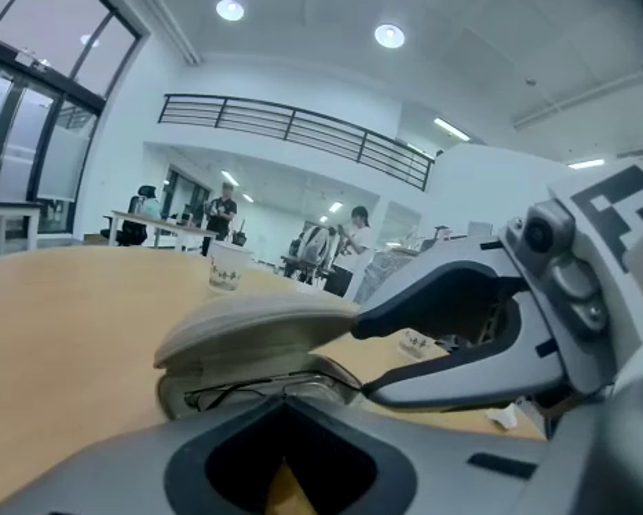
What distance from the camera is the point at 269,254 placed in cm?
494.3

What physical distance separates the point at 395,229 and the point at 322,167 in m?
1.84

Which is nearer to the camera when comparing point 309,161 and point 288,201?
point 309,161

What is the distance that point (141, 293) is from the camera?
0.718 feet

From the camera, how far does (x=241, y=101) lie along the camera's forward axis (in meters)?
3.55

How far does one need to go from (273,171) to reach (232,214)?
1680mm

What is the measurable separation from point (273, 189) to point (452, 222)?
3694mm

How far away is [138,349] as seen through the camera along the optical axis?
0.411 ft

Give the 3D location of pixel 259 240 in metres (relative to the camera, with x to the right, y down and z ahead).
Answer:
(-1.480, -0.443, 4.904)

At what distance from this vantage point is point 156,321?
17.7 cm

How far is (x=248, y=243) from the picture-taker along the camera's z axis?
4.87 metres

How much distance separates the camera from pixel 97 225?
8.363 feet

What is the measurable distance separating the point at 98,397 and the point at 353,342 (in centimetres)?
34.4

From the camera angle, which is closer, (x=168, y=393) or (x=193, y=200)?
(x=168, y=393)

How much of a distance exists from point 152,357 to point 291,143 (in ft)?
14.05

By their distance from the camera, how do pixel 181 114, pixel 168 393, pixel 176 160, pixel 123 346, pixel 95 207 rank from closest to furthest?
pixel 168 393, pixel 123 346, pixel 95 207, pixel 181 114, pixel 176 160

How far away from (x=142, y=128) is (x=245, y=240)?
3.42m

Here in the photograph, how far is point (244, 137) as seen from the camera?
364.0 centimetres

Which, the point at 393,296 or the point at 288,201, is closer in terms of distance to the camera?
the point at 393,296

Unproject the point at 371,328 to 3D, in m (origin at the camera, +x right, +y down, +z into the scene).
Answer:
(0.032, 0.044, 0.126)

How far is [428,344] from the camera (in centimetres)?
35.9

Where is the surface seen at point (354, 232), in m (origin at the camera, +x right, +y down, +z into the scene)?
(0.397, -0.307, 2.552)

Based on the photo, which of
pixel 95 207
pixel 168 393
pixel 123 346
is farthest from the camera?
pixel 95 207
